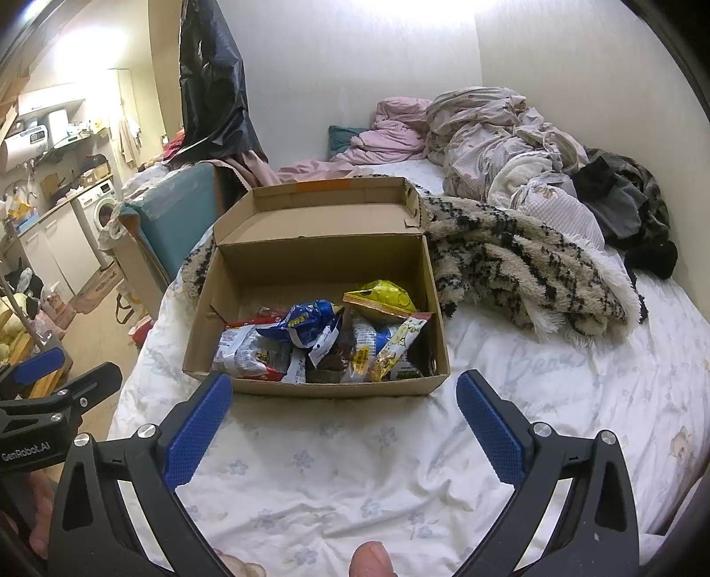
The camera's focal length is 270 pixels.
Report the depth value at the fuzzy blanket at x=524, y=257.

33.4 centimeters

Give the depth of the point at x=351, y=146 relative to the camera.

131.0 centimeters

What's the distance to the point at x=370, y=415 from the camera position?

29.3 centimeters

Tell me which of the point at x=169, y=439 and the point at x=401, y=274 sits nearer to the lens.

the point at x=169, y=439

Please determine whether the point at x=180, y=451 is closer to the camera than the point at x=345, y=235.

yes

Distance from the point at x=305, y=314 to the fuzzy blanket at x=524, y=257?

31.6 centimeters

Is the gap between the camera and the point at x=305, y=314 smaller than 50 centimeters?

yes

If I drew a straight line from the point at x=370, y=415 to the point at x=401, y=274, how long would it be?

20.4 centimeters

